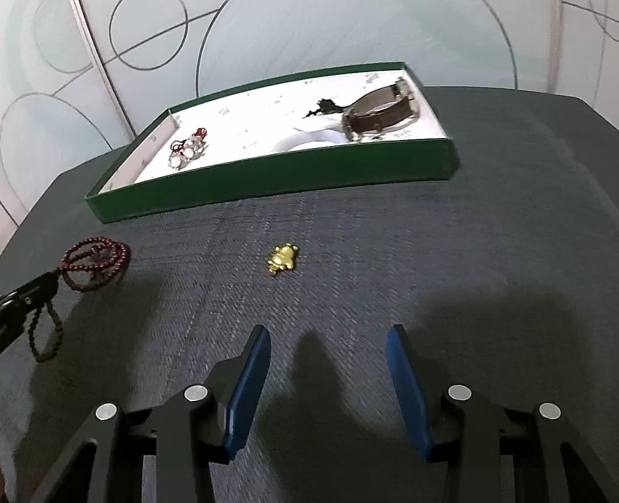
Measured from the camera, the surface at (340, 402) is 5.1 in away.
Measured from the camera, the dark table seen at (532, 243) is 6.3 in away.
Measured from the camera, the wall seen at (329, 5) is 12.6 in away.
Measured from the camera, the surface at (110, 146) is 20.1 in away.
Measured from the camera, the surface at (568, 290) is 5.2 in away.
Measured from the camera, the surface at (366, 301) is 6.3 in away.
